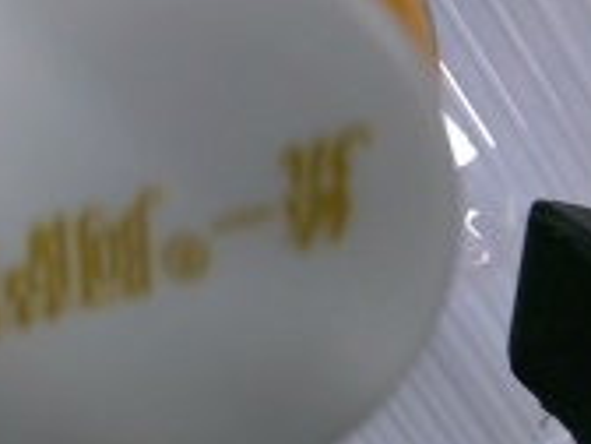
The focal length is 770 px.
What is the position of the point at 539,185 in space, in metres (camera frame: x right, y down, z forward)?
(0.066, -0.011, 0.228)

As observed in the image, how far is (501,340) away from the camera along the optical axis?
240mm

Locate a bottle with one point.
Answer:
[142,177]

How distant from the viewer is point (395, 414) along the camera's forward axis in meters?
0.242

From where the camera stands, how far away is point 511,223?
23.0cm

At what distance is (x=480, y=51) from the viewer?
8.40 inches

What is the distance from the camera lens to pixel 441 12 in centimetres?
20.9

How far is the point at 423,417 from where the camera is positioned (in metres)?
0.244

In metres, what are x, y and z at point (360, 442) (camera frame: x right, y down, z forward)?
(0.018, 0.067, 0.243)

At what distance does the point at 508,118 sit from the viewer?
8.68 inches

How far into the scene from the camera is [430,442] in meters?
0.246
